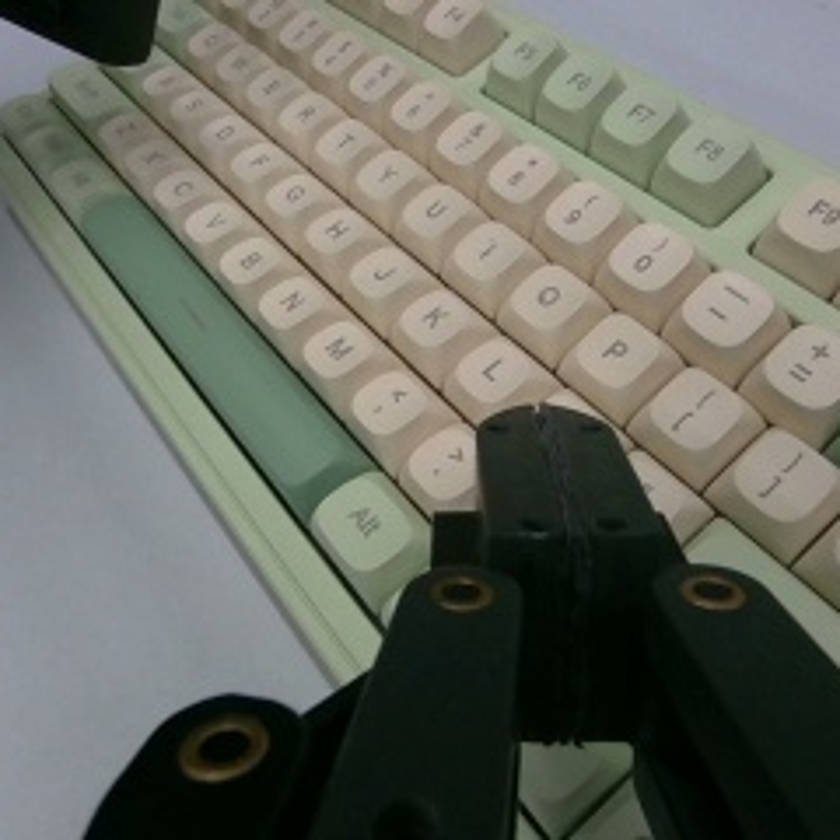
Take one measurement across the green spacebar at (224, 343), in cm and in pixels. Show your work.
True size ~ 1.6 cm
Edges: (188, 372), (246, 327)
Size in pixels = sqrt((246 - 188)**2 + (372 - 327)**2) = 73 px
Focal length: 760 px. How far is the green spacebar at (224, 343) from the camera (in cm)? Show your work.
Depth = focal length * true size / size in pixels = 760 * 1.6 / 73 = 16.7 cm
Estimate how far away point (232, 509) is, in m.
0.152
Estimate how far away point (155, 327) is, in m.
0.178
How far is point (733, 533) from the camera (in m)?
0.123
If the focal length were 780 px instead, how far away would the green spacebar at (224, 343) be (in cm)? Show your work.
Depth = focal length * true size / size in pixels = 780 * 1.6 / 73 = 17.1 cm
